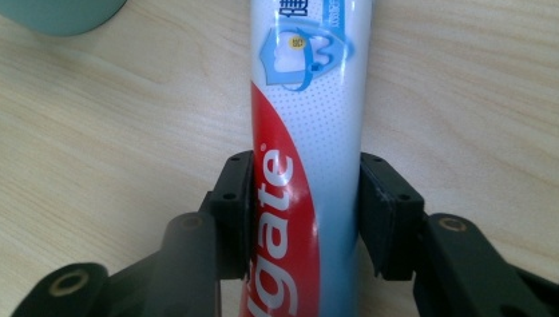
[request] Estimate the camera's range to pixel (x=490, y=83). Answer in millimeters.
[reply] 113
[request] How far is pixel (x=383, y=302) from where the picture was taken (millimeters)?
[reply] 106
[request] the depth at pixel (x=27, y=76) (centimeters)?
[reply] 13.9
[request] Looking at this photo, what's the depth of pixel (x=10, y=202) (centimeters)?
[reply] 12.9
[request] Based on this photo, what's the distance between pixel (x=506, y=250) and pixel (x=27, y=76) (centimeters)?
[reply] 21.9
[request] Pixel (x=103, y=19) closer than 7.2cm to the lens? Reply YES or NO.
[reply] NO
